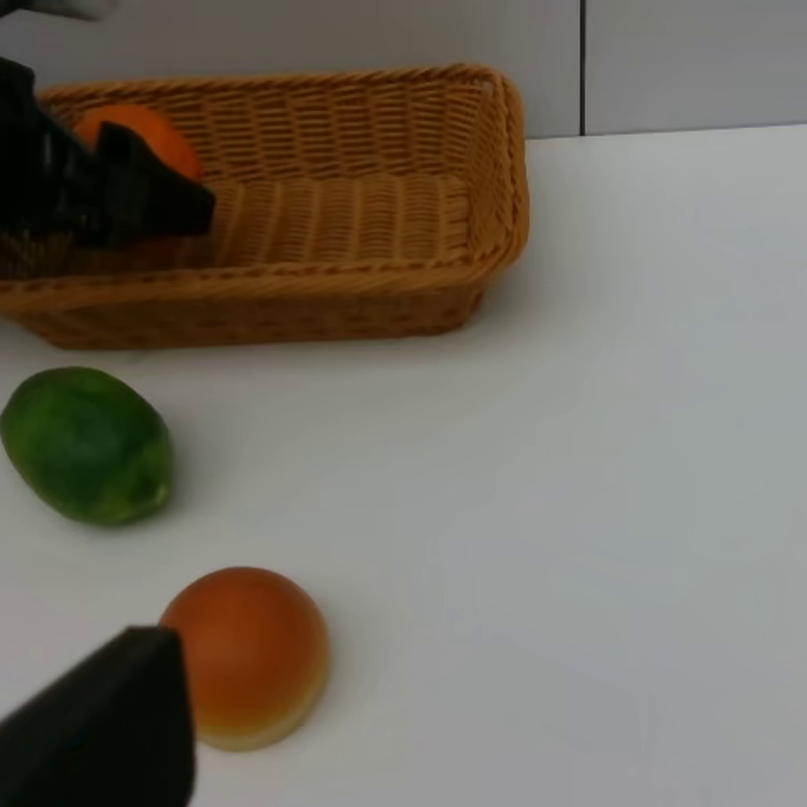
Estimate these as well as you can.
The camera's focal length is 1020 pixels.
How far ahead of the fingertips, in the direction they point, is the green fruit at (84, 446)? 304 mm.
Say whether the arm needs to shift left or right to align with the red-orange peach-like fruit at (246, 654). Left.
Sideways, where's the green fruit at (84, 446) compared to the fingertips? Left: 179 mm.
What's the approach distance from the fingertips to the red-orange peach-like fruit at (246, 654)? 215 mm.
